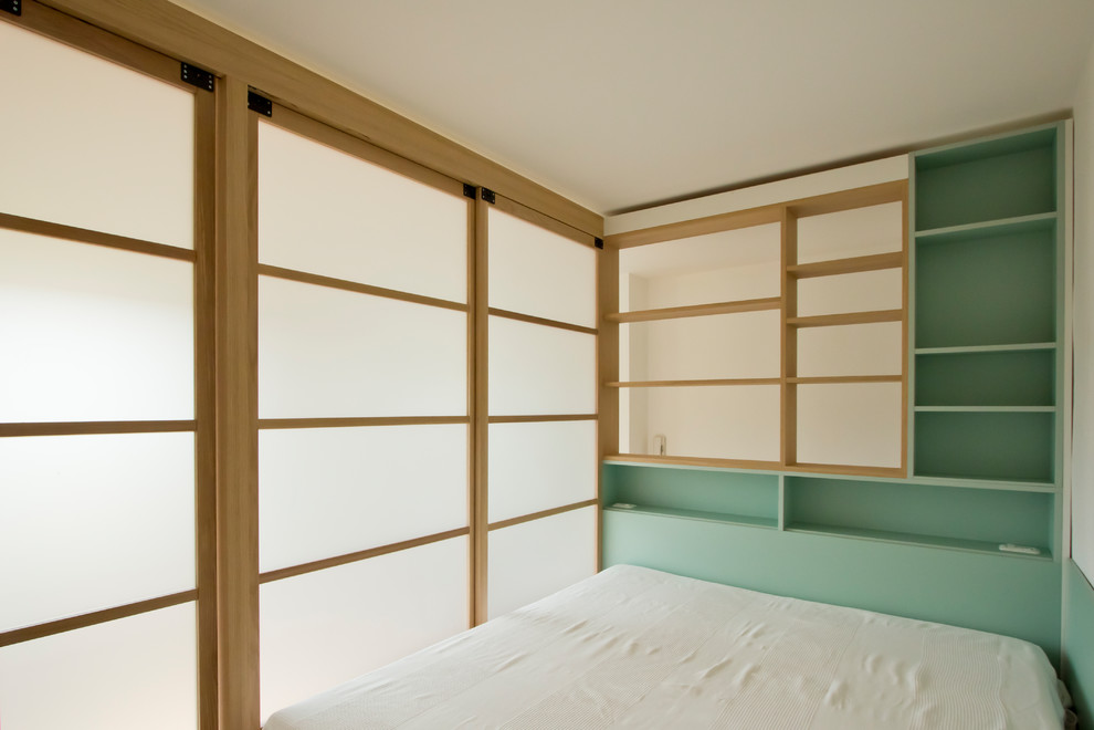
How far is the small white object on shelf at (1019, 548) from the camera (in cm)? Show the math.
Endpoints: (998, 546), (1041, 552)
Real size: about 16.6 cm
Apparent size = sqrt((1041 - 998)^2 + (552 - 546)^2) = 43 px
Focal length: about 590 px
Depth = focal length * real size / apparent size = 590 * 16.6 / 43 = 227.8 cm
